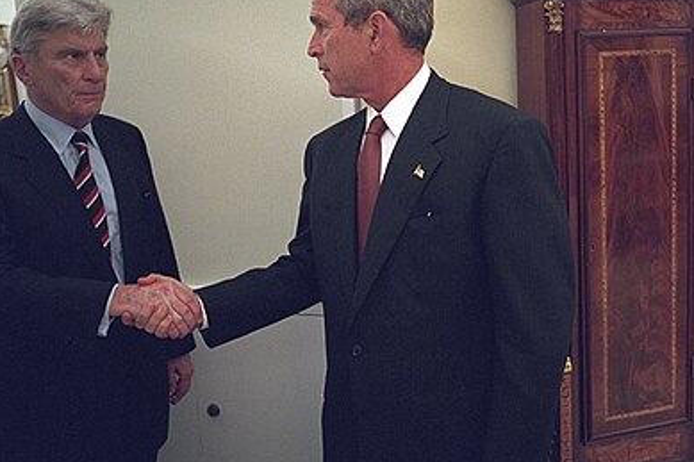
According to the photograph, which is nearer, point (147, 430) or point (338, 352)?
point (338, 352)

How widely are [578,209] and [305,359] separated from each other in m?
0.86

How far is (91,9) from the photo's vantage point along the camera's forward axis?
1.69 meters

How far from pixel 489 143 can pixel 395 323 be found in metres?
0.33

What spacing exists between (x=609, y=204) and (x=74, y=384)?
1.17 m

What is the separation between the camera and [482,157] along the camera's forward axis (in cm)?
128

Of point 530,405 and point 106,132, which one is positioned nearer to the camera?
point 530,405

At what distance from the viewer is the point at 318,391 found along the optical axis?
218cm

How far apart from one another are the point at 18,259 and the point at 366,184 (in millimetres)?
715

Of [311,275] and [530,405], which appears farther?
[311,275]

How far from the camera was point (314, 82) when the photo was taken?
2.07 m

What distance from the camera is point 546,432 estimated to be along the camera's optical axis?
1.31 m

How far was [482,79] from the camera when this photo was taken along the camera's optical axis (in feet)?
6.00

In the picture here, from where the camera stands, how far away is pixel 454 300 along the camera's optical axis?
1308mm

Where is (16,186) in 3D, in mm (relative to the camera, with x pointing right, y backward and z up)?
(-628, -1583, 86)

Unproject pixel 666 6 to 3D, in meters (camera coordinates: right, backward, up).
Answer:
(0.68, -1.68, 0.48)

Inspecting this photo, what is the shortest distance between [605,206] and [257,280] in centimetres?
75

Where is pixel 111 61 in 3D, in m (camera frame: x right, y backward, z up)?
(-0.66, -2.31, 0.48)

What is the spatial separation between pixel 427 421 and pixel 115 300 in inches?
25.0

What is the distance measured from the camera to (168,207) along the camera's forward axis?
7.62 feet

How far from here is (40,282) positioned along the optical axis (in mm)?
1556
